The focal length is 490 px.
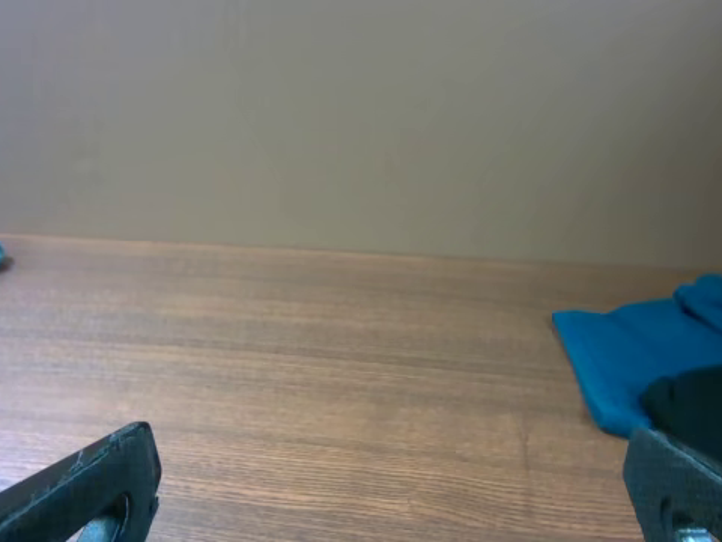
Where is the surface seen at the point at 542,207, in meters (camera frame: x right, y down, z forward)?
(0.218, -0.077, 0.569)

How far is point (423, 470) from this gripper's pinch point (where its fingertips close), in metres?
0.25

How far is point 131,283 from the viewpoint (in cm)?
56.6

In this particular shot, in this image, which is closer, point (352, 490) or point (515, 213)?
point (352, 490)

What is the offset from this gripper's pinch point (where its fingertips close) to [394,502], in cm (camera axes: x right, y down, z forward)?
(1.3, 10.7, 20.4)

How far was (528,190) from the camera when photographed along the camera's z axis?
1.841ft

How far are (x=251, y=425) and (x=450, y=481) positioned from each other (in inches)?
5.81

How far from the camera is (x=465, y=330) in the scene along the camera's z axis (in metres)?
0.47

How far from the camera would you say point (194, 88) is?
1.853ft

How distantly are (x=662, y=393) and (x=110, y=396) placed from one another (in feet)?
1.39

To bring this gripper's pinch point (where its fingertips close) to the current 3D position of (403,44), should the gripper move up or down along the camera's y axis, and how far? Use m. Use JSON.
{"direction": "up", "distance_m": 0.272}

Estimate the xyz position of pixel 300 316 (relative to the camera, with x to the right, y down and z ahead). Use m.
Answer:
(-0.059, 0.046, 0.495)

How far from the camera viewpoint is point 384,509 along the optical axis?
0.963 ft

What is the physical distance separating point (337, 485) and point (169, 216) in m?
0.46

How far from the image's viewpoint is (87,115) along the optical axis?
600 millimetres

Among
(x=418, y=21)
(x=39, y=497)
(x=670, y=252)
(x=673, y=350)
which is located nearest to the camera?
(x=39, y=497)

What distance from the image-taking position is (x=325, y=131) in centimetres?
56.6

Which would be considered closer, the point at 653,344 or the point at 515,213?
the point at 653,344

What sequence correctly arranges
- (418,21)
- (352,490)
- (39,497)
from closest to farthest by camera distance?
(39,497), (352,490), (418,21)

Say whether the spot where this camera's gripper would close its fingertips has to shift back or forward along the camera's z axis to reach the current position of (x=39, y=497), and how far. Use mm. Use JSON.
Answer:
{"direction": "back", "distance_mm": 27}

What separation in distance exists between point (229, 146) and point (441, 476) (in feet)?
1.46

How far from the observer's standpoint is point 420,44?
0.51 m

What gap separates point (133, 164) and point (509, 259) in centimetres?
48.2

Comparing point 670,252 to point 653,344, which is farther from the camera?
point 670,252

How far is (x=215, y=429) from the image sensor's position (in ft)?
1.18

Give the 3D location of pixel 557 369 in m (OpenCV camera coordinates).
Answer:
(0.171, 0.085, 0.410)

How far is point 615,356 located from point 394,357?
0.19m
